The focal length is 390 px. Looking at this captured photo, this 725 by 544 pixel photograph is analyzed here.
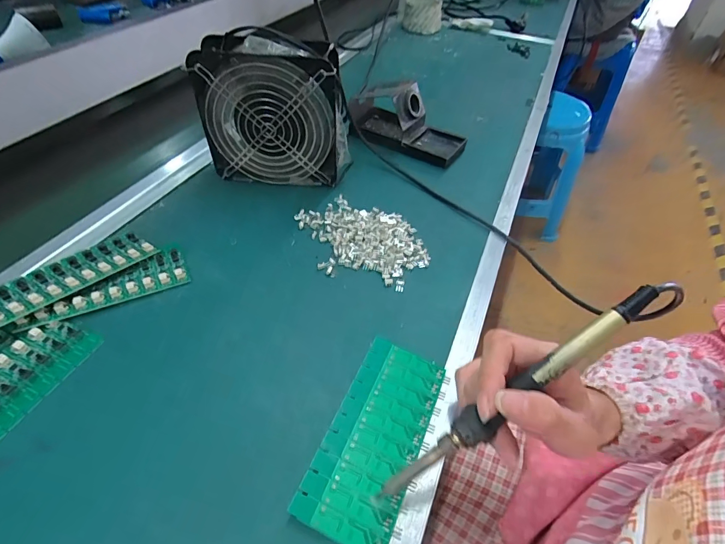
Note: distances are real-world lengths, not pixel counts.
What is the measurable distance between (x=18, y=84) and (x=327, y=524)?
24.80 inches

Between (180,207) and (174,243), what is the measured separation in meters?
0.06

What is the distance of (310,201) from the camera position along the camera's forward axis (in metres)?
0.46

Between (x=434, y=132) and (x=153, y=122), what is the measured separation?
461 millimetres

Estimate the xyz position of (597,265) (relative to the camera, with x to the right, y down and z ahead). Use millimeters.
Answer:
(992, -29, 1628)

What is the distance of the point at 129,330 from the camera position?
32.9cm

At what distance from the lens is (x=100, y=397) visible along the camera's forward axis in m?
0.29

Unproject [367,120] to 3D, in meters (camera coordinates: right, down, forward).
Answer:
(0.008, -0.239, 0.610)

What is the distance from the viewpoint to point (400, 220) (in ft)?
1.42

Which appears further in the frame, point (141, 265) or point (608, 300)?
point (608, 300)

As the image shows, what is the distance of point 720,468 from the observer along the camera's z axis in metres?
0.20

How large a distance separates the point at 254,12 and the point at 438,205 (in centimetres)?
67.8

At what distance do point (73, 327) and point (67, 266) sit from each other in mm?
67

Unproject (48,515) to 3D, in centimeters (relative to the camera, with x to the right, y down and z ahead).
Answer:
(-19.4, 15.1, 23.9)

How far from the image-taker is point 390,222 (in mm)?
427

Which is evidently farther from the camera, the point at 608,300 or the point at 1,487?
the point at 608,300

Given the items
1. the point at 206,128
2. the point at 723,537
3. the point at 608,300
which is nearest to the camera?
the point at 723,537

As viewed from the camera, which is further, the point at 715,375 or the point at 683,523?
the point at 715,375

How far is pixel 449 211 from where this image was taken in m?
0.46

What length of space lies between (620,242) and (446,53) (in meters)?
1.29

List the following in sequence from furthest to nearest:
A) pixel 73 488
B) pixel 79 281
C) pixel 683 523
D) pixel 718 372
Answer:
pixel 79 281 > pixel 718 372 > pixel 73 488 > pixel 683 523

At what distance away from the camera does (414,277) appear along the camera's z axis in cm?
38.6

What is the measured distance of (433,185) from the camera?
48.9 centimetres
